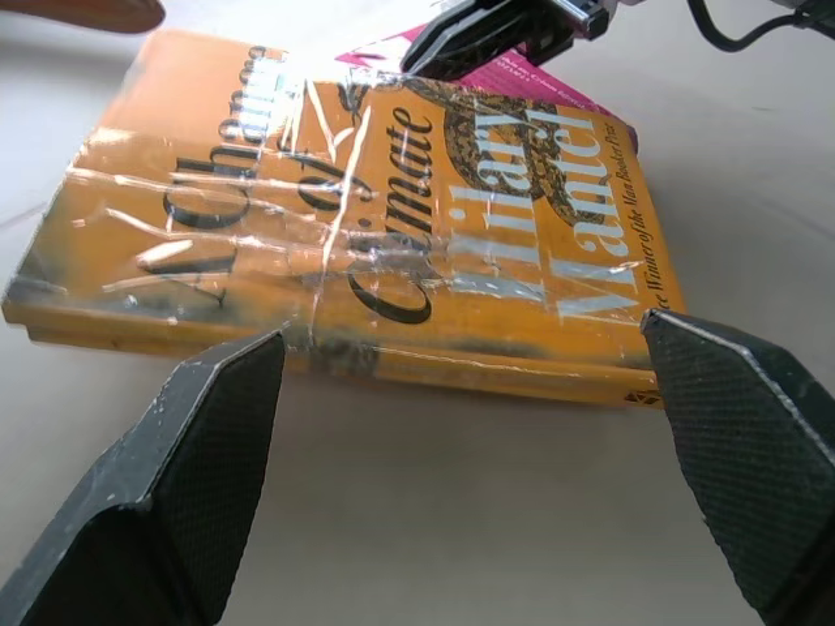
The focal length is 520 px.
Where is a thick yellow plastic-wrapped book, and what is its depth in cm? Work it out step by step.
Location: (436, 234)
Opposite edges: (64, 181), (664, 248)
Apparent size = sqrt((664 - 64)**2 + (248 - 181)**2) = 604 px
True size ~ 21.6 cm
Distance from the camera = focal length * true size / apparent size = 520 * 21.6 / 604 = 18.6 cm
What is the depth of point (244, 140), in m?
0.19
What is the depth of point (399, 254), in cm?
17.7
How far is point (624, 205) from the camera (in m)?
0.22
